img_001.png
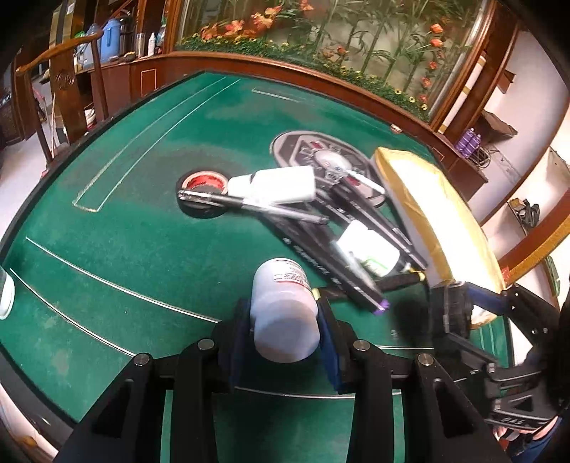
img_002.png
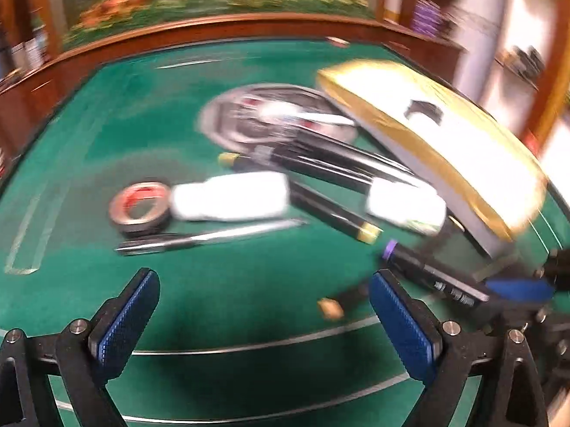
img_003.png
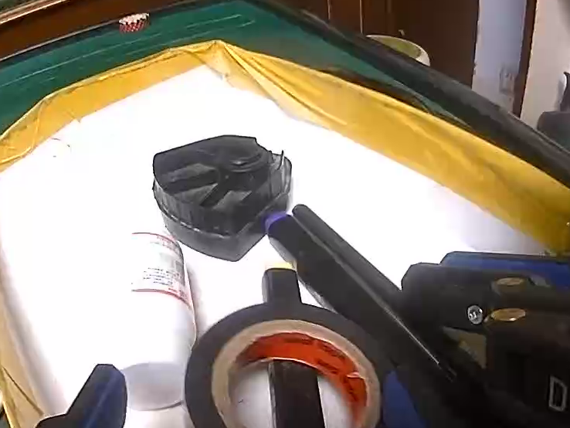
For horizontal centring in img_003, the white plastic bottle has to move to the right.
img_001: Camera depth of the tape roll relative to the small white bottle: farther.
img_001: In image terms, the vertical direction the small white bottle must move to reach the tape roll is up.
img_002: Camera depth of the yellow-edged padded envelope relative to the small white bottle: farther.
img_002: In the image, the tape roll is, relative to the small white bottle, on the left.
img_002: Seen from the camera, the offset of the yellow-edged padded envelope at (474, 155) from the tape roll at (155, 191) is 36.6cm right, 5.0cm up and 5.8cm forward.
